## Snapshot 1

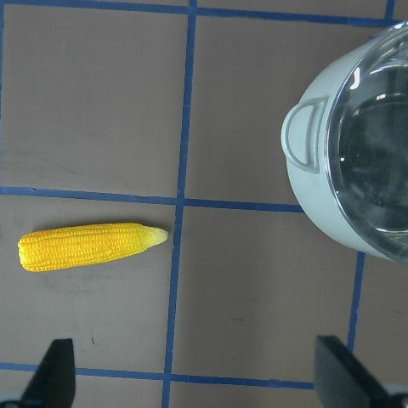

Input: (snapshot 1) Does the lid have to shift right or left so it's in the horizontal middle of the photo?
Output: left
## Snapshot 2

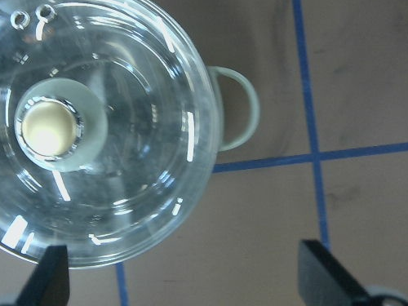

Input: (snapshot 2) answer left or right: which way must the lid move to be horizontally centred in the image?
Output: right
